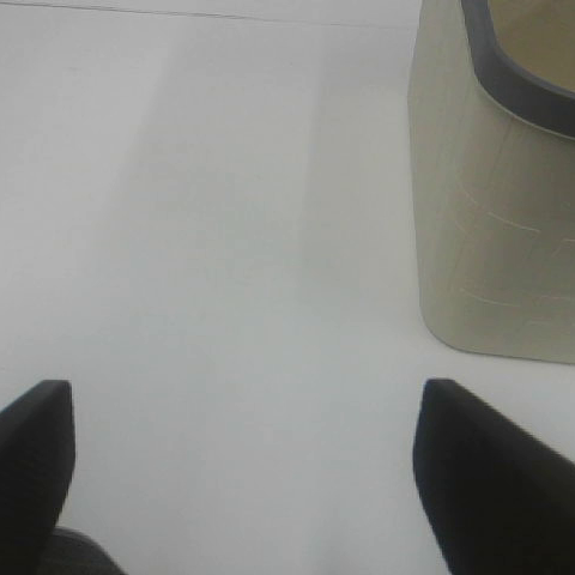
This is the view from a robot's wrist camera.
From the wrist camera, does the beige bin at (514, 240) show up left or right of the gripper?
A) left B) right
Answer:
B
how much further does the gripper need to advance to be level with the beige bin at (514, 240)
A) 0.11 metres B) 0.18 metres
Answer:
B
